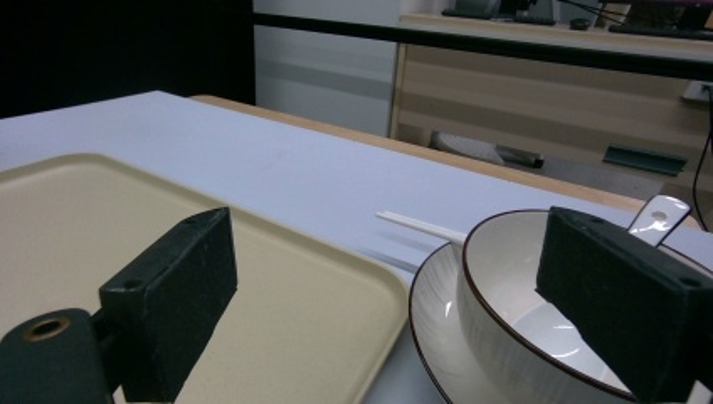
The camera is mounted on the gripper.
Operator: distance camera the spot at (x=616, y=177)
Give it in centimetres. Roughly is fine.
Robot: 135 cm, roughly.
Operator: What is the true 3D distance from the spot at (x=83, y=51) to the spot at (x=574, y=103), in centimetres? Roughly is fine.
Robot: 144 cm
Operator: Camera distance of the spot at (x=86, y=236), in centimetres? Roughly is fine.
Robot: 27 cm from the camera.
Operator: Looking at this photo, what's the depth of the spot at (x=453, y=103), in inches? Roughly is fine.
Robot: That's 54 in.
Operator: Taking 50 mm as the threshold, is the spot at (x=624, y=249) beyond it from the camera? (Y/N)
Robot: Y
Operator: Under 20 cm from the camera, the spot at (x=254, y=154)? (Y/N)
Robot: N
